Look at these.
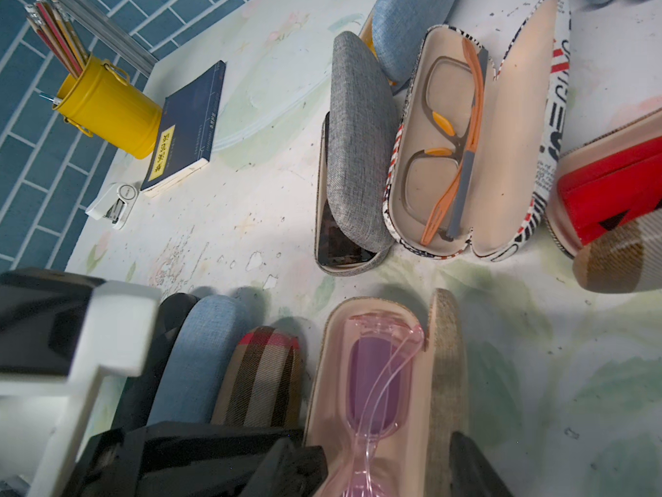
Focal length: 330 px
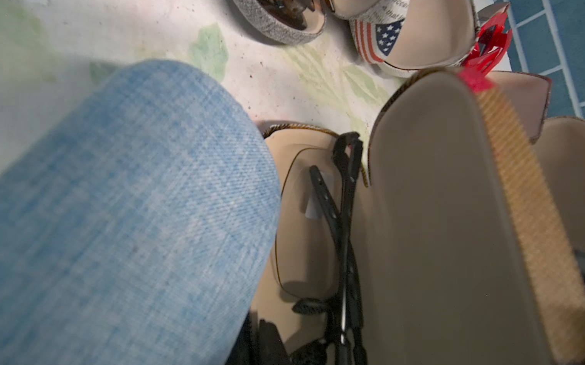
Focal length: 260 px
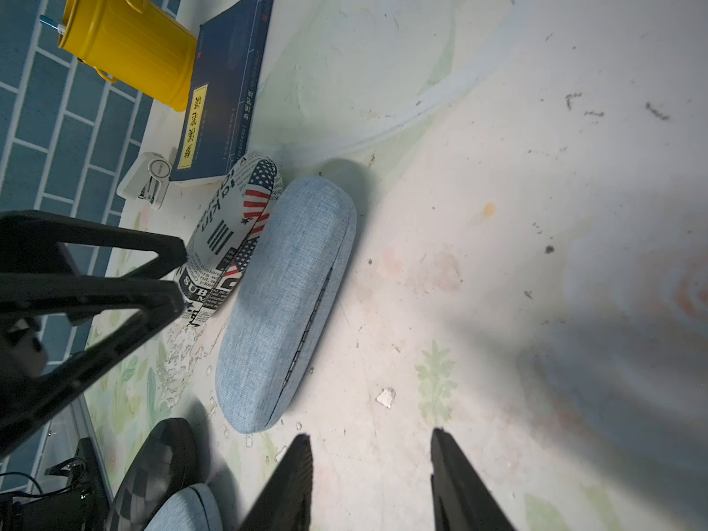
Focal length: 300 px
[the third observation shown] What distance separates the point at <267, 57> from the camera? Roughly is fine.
12 in

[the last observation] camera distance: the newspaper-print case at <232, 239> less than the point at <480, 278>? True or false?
False

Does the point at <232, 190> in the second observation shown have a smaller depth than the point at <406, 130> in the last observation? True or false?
True

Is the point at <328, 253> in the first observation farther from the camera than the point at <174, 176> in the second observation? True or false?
True

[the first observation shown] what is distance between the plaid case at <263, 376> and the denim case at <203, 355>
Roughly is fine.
3 in

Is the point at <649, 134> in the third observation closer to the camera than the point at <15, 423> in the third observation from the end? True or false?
True

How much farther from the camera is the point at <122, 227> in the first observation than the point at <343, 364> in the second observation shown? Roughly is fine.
18 in

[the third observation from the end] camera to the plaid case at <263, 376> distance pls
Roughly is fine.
9 in

